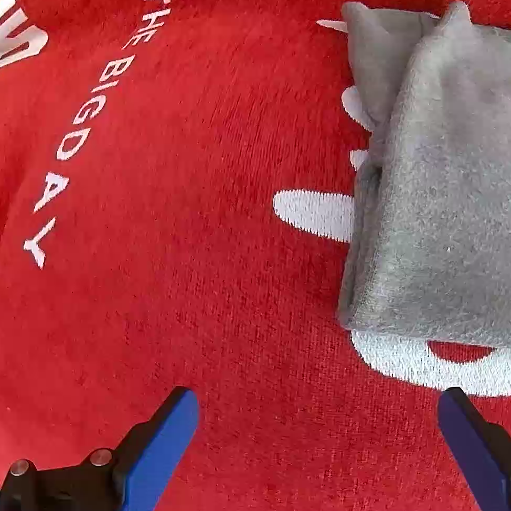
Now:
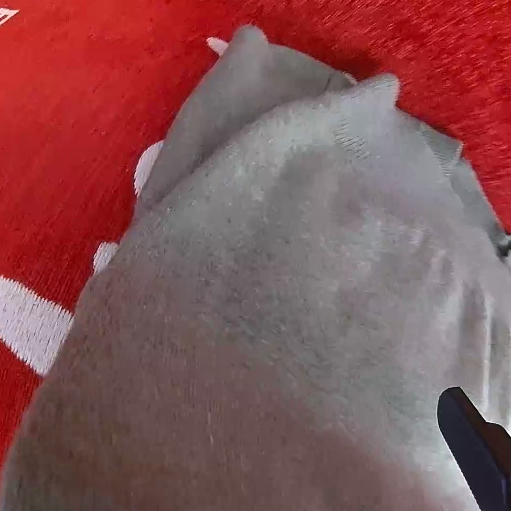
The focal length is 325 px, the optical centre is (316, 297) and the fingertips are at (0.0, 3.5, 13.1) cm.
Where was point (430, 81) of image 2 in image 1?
out of view
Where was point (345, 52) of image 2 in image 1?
out of view
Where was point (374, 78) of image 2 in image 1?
[450, 7]
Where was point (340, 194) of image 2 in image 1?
[477, 87]
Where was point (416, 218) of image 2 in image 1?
out of view
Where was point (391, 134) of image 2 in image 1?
[482, 41]
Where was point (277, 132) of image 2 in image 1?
[427, 59]
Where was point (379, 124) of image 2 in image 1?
[472, 37]
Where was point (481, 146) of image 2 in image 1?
out of view
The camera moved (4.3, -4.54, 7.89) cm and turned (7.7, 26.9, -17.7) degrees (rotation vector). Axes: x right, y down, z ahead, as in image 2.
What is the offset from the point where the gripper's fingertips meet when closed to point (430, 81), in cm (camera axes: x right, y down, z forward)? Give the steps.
Match in image 1: out of view, so can't triangulate
Depth by eye ≈ 17.2 cm
Right of the camera ≈ 7.6 cm
Down from the camera ≈ -14.5 cm
From the fingertips = (right, down, depth) - fingertips = (7.6, -14.5, 17.2) - (0.0, 3.5, 13.1) = (7.6, -18.0, 4.1) cm
Between the fingers? no
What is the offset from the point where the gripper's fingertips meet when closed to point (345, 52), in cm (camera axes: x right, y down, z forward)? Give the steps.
Match in image 1: out of view, so can't triangulate
Depth by eye ≈ 17.1 cm
Right of the camera ≈ 1.9 cm
Down from the camera ≈ -16.4 cm
From the fingertips = (right, down, depth) - fingertips = (1.9, -16.4, 17.1) - (0.0, 3.5, 13.1) = (1.9, -19.9, 4.0) cm
Between the fingers? no
